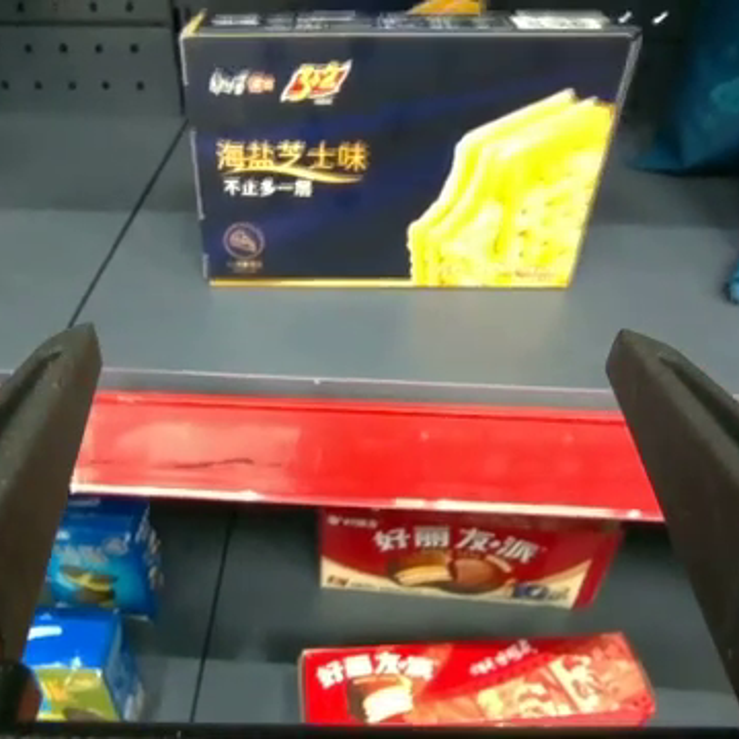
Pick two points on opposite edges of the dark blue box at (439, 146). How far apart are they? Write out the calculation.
Real size ≈ 17.3 cm
Endpoints: (192, 144), (611, 149)
Size in pixels = √((611 - 192)² + (149 - 144)²) = 419 px
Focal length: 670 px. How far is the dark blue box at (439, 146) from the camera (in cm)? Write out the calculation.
Distance from the camera = focal length × real size / size in pixels = 670 × 17.3 / 419 = 27.7 cm
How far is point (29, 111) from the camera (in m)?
0.499
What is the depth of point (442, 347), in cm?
28.3
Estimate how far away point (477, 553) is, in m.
0.608
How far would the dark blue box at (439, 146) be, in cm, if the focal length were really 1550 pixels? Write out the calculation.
Distance from the camera = focal length × real size / size in pixels = 1550 × 17.3 / 419 = 64.0 cm
